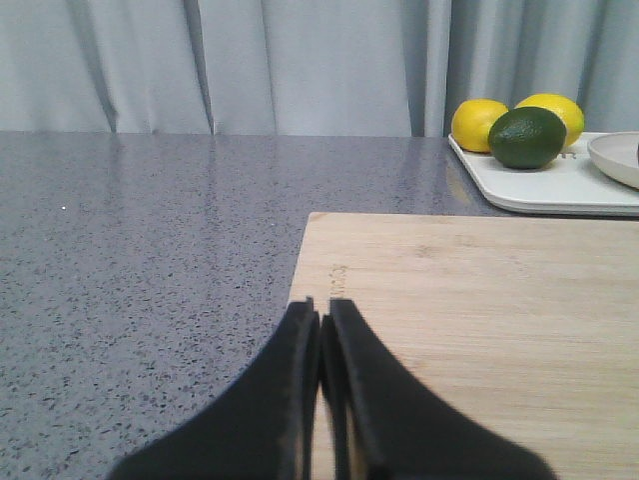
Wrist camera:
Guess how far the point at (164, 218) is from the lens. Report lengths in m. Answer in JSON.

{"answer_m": 0.411}

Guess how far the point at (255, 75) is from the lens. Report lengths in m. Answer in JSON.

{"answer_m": 0.653}

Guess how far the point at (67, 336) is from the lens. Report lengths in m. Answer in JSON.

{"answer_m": 0.263}

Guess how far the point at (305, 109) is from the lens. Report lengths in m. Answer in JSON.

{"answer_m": 0.675}

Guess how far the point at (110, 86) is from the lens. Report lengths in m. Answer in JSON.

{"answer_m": 0.666}

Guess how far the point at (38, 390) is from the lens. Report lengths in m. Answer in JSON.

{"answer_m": 0.226}

